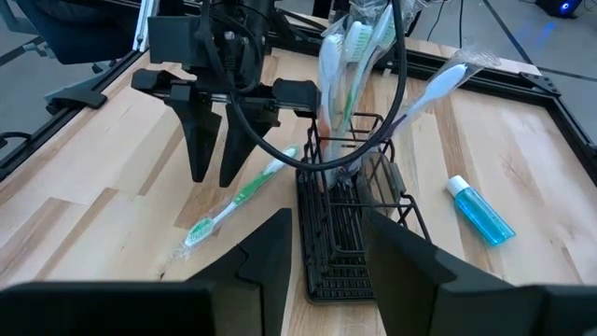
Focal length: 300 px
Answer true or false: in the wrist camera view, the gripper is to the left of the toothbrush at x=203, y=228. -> False.
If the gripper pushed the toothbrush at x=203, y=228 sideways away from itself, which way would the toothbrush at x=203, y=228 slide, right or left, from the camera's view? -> Left.
